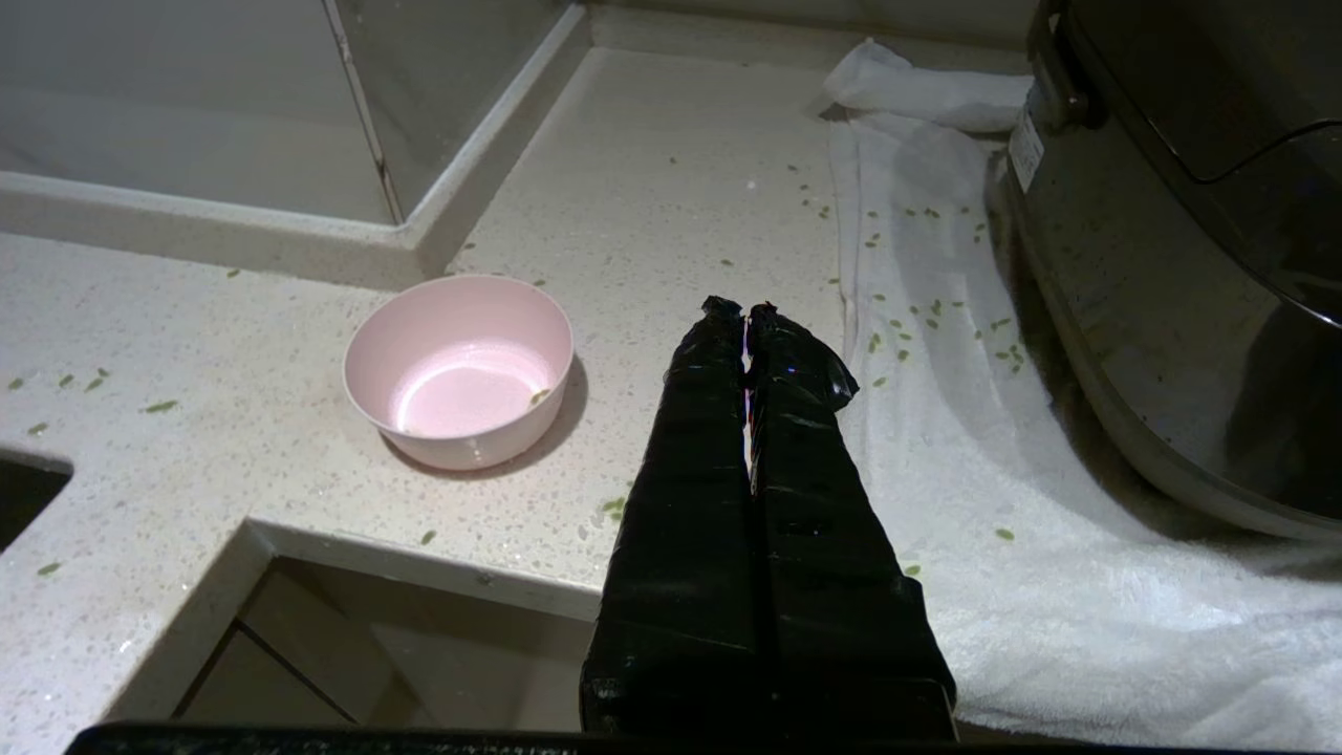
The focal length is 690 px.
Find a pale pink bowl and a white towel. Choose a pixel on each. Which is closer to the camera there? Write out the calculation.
Pale pink bowl: pixel (458, 358), depth ≈ 41.7 cm
White towel: pixel (1139, 622), depth ≈ 32.9 cm
Comparison: 32.9 < 41.7
Answer: white towel
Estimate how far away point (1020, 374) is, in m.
0.430
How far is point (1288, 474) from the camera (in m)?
0.283
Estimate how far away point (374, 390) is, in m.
0.380
